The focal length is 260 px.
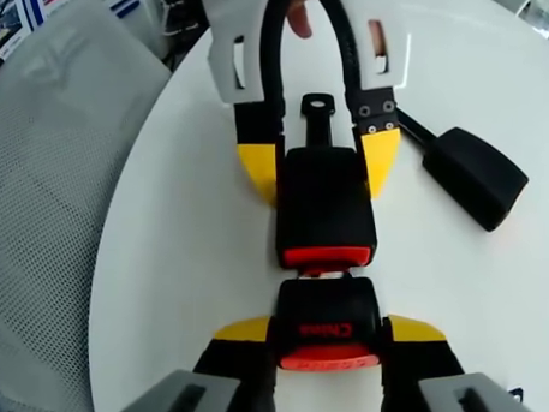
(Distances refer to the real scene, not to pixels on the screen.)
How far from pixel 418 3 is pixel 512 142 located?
0.498 metres

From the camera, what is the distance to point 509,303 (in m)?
0.103

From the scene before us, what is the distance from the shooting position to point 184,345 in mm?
130

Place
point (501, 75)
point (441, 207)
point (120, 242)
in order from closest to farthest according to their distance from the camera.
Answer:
point (441, 207) < point (120, 242) < point (501, 75)

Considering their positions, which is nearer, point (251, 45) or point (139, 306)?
point (251, 45)

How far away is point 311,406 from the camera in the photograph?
10.4cm

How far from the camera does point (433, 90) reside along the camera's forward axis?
20.7 centimetres

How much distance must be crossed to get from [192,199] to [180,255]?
1.64 inches

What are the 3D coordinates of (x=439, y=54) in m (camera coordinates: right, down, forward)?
(0.213, -0.211, 0.247)

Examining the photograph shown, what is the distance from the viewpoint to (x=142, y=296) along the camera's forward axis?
5.88 inches

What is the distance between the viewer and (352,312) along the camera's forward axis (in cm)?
10.1

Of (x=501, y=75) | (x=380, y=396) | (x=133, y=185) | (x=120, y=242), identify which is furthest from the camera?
(x=501, y=75)

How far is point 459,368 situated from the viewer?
5.2 cm

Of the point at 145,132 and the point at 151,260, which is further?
the point at 145,132

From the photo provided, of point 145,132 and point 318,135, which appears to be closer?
point 318,135

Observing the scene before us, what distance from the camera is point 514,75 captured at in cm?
22.3

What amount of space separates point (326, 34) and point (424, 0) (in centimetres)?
43.8

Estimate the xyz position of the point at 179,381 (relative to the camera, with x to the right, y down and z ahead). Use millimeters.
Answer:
(-31, 51, 58)

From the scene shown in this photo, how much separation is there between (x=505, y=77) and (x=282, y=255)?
1.313 ft

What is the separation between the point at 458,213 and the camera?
0.141m

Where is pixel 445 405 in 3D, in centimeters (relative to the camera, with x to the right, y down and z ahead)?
(4.0, 5.2, 3.9)

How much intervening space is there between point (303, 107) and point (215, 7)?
12.4 cm

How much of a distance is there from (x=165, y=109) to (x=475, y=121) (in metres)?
0.319
